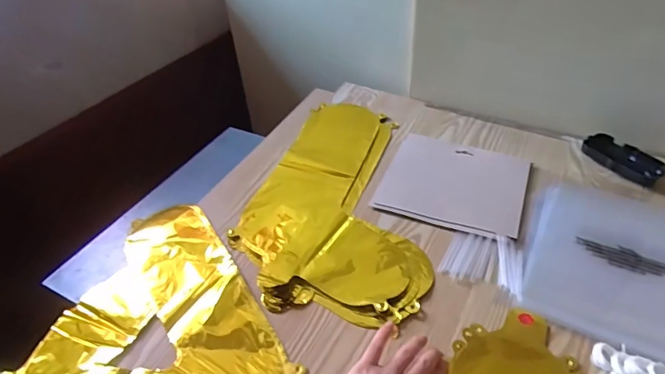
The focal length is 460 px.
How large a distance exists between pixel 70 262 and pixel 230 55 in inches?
28.53

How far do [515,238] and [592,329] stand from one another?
0.138 metres

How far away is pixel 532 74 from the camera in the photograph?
0.766 m

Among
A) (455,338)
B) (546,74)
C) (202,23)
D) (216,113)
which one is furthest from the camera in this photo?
(202,23)

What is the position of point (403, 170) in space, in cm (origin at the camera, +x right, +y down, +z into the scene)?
(11.1, -2.6, 72.1)

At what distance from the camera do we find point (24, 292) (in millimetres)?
1028

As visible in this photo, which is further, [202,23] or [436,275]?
[202,23]

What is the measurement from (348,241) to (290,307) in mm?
121

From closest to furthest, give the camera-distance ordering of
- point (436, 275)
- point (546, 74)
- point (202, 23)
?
point (436, 275) < point (546, 74) < point (202, 23)

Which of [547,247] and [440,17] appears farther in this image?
[440,17]

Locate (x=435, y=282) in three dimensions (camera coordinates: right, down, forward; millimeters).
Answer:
(124, 115, 557)

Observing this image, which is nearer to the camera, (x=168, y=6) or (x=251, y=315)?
(x=251, y=315)

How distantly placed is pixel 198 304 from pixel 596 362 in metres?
0.436

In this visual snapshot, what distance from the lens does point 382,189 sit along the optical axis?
69.1 cm

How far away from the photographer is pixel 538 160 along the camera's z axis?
2.364 ft

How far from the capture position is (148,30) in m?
1.246

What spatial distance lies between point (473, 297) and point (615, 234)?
21.8 centimetres

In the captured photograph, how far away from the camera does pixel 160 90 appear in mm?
1118

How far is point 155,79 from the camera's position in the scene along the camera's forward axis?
1.107 metres

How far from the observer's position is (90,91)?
1118 mm

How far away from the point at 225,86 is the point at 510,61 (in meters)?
0.735

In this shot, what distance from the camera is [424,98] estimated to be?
2.842 feet

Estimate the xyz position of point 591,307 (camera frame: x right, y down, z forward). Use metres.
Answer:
(0.292, 0.136, 0.522)
